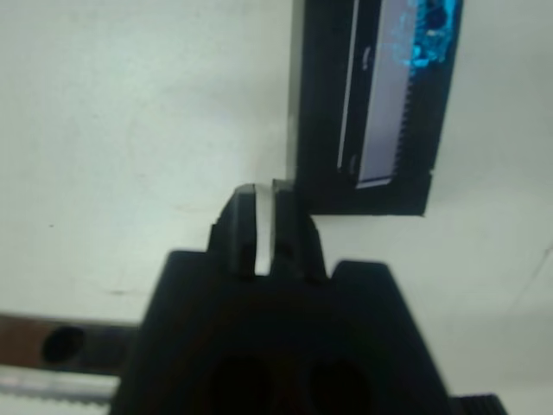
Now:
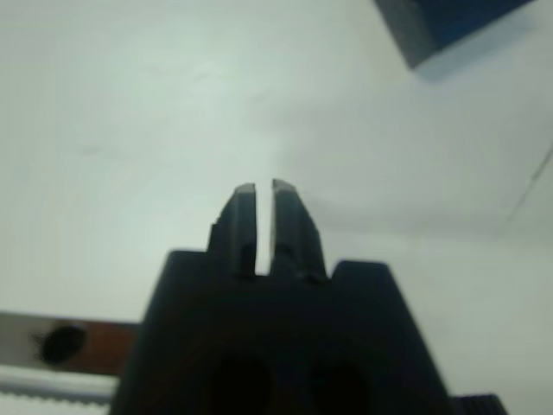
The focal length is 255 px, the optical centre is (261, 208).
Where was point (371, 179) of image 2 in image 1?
[411, 277]
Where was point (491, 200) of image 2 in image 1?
[511, 277]
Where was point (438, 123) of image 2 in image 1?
[468, 224]
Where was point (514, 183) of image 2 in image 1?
[530, 261]
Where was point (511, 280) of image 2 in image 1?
[525, 331]
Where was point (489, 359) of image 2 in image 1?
[508, 388]
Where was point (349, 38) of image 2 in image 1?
hidden
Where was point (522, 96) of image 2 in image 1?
[538, 190]
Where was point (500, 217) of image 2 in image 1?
[518, 288]
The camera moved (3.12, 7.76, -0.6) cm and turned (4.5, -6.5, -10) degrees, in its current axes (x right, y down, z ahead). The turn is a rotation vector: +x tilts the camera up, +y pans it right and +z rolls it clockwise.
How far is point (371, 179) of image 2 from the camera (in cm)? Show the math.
In image 1: (411, 277)
Lens distortion: small
Without the rotation = (411, 277) rotated by (-4.5, 6.5, 10) degrees = (440, 336)
Shift in y = 336 - 179 = 157 px
Pixels from centre = 336 - 208 = 128 px
Depth = (focal length · move down - pixels from centre · move ahead) / shift = (255 · 7.76 - 128 · (-0.6)) / 157 = (1978.8 - (-76.8)) / 157 = 2055.6 / 157 = 13.1 cm
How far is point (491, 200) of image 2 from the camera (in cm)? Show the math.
In image 1: (511, 277)
Lens distortion: too large to triangulate
Depth by eye ≈ 12.4 cm
